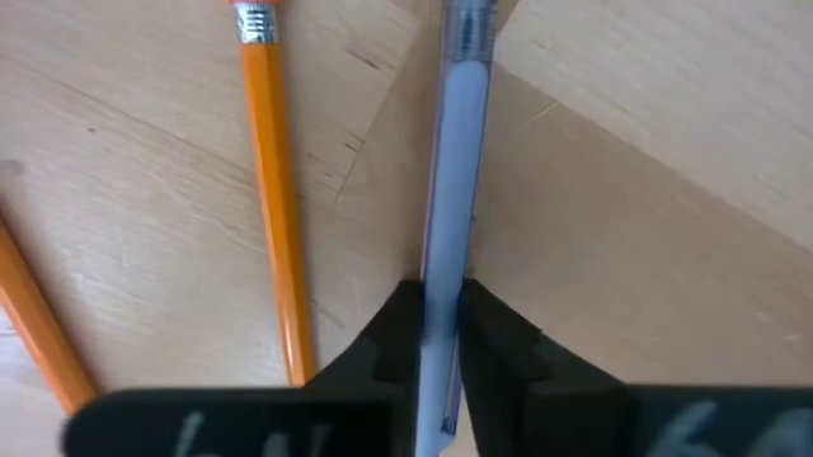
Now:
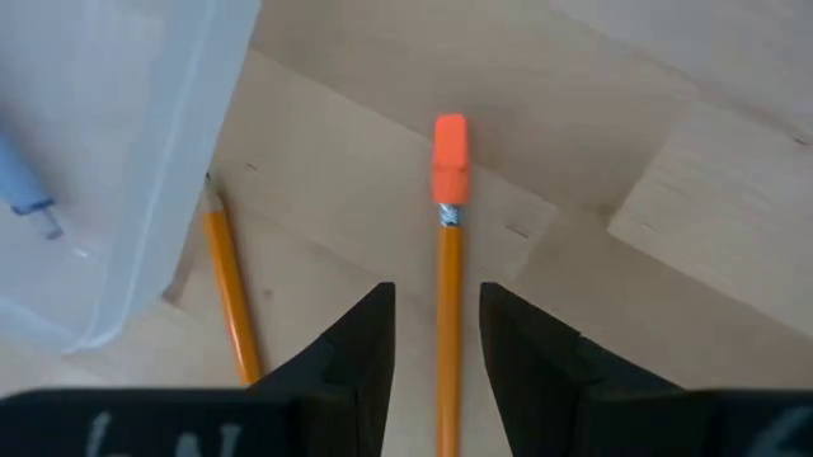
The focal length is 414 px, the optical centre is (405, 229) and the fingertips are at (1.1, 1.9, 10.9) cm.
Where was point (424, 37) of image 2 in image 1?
out of view
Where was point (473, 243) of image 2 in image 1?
[297, 72]
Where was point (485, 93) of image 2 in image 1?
out of view
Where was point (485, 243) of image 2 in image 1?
[316, 75]
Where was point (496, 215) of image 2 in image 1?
[328, 29]
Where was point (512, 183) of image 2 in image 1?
out of view
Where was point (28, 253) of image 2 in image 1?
out of view
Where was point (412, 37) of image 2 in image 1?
out of view
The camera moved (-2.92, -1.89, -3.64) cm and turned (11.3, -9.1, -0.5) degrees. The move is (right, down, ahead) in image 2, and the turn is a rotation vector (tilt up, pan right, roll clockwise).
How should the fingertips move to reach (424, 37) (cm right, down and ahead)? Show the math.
In image 1: out of view, so can't triangulate
Depth ≈ 11.8 cm
Right of the camera = (x - centre x) * depth / focal length = (424 - 405) * 11.8 / 414 = 0.5 cm
Down from the camera = (y - centre y) * depth / focal length = (37 - 229) * 11.8 / 414 = -5.5 cm
Offset = (right, down, depth) - fingertips = (0.5, -5.5, 11.8) - (1.1, 1.9, 10.9) = (-0.6, -7.4, 0.9) cm
Between the fingers? no
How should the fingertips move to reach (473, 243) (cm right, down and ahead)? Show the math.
In image 1: (297, 72)
Lens distortion: small
Without the rotation = (297, 72) rotated by (-11.3, 9.1, 0.5) degrees = (370, 162)
Shift in x = 370 - 473 = -103 px
Pixels from centre = 370 - 405 = -35 px
Depth = (focal length * move right - pixels from centre * move ahead) / shift = (414 * (-2.92) - (-35) * (-3.64)) / (-103) = (-1208.88 - 127.4) / (-103) = -1336.28 / (-103) = 13.0 cm
Right of the camera = (x - centre x) * depth / focal length = (473 - 405) * 13.0 / 414 = 2.1 cm
Down from the camera = (y - centre y) * depth / focal length = (243 - 229) * 13.0 / 414 = 0.4 cm
Offset = (right, down, depth) - fingertips = (2.1, 0.4, 13.0) - (1.1, 1.9, 10.9) = (1.0, -1.5, 2.1) cm
Between the fingers? no
